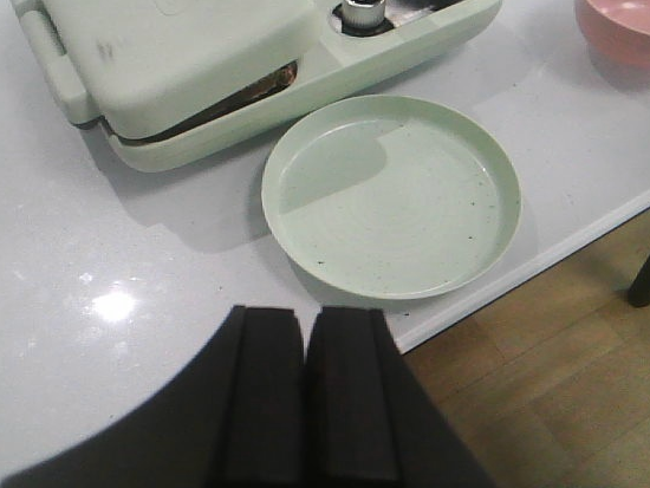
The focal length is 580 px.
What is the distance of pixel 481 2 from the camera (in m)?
0.470

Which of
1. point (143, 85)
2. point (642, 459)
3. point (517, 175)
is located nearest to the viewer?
point (143, 85)

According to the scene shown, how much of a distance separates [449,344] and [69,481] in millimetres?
1184

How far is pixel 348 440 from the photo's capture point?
0.256ft

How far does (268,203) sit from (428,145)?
0.456 feet

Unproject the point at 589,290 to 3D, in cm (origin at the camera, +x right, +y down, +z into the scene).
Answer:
(55.9, 9.6, 125.9)

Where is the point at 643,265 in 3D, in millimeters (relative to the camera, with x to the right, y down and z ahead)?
(688, 45, 1288)

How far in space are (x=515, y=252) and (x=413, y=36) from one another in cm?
18.4

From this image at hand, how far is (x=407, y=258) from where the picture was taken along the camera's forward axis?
0.404m

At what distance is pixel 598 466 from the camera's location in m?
1.072

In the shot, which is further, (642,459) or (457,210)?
(642,459)

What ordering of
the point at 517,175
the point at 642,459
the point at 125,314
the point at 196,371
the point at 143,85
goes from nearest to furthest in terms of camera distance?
1. the point at 196,371
2. the point at 143,85
3. the point at 125,314
4. the point at 517,175
5. the point at 642,459

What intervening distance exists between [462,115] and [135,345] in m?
0.293

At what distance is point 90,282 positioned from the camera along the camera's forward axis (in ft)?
1.327

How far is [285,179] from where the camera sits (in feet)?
1.441

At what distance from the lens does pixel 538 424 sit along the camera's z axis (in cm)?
111.3

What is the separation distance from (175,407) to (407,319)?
0.313m

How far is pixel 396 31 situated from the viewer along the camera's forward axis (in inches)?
17.73

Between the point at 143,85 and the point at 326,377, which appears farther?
the point at 143,85

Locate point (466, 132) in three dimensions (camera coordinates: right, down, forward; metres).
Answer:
(0.110, -0.087, 0.452)

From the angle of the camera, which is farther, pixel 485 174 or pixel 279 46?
pixel 485 174

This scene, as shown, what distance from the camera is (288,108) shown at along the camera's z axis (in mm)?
432

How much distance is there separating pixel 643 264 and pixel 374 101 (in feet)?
3.485
